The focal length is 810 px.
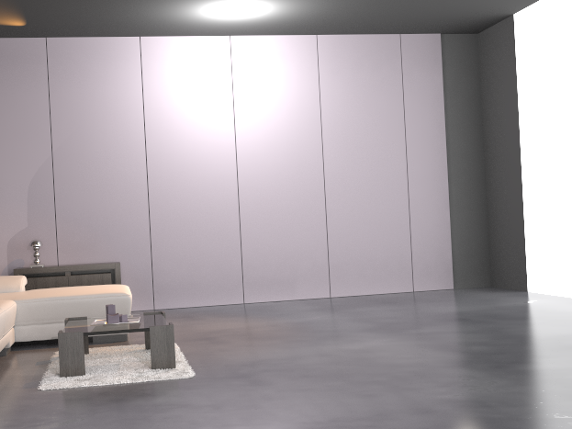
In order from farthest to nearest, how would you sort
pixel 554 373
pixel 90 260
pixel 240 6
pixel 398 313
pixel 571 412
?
1. pixel 90 260
2. pixel 240 6
3. pixel 398 313
4. pixel 554 373
5. pixel 571 412

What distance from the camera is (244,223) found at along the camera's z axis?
358 inches

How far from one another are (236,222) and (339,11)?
8.30ft

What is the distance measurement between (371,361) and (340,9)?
4427 millimetres

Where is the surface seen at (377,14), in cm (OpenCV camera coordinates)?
(95, -208, 855)

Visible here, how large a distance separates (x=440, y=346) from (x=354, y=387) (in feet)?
4.47

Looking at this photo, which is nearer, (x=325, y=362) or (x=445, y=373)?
(x=445, y=373)

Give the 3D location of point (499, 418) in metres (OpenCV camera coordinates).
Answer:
(0.90, 0.86, 3.46)

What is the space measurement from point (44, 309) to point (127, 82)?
337 cm

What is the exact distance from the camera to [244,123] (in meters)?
9.12

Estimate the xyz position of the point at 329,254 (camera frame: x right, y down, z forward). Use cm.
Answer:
(49, 46, 930)

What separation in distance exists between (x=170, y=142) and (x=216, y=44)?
3.99 ft

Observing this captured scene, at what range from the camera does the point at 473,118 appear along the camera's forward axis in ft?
31.9

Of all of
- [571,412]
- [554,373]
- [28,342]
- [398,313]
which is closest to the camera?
[571,412]

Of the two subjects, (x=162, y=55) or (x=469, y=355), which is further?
(x=162, y=55)

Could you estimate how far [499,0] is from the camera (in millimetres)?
8297

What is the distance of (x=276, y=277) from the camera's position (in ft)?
30.1

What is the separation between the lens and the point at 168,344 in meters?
4.99

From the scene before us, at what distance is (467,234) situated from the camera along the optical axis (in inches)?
381

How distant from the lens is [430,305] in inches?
315

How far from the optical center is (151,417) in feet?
12.3

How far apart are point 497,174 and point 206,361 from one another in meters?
5.30
